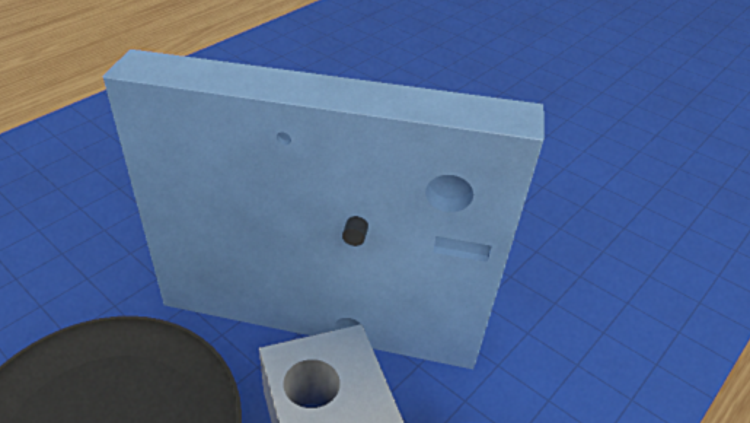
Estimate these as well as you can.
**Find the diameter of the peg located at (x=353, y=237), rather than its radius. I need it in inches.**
0.5

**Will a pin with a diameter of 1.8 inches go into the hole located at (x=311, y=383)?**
No

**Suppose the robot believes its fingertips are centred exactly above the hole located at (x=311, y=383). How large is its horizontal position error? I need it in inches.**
5.5

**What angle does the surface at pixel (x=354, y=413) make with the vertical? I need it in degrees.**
90

